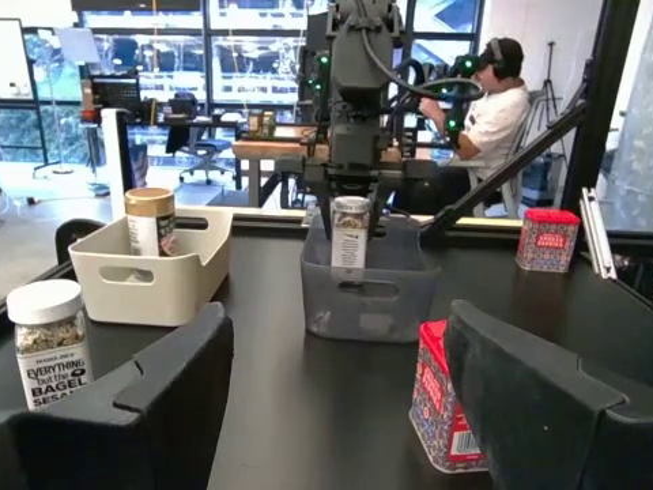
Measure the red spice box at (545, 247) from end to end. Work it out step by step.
Physical size ≈ 9.3 cm
Endpoints: (542, 269), (553, 210)
Apparent size = sqrt((553 - 542)^2 + (269 - 210)^2) = 60 px
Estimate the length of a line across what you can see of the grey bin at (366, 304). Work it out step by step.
Physical size ≈ 14.0 cm
Endpoints: (302, 277), (436, 281)
Apparent size = sqrt((436 - 302)^2 + (281 - 277)^2) = 134 px
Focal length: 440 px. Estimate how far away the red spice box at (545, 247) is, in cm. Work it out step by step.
Depth = focal length * physical size / apparent size = 440 * 9.3 / 60 = 68.2 cm
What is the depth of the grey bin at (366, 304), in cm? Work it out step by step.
Depth = focal length * physical size / apparent size = 440 * 14.0 / 134 = 46.0 cm
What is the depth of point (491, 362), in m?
0.083
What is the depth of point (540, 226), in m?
0.661
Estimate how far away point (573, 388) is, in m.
0.064
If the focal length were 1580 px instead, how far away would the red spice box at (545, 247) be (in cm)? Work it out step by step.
Depth = focal length * physical size / apparent size = 1580 * 9.3 / 60 = 244.9 cm
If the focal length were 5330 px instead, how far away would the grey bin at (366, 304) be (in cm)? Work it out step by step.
Depth = focal length * physical size / apparent size = 5330 * 14.0 / 134 = 556.9 cm
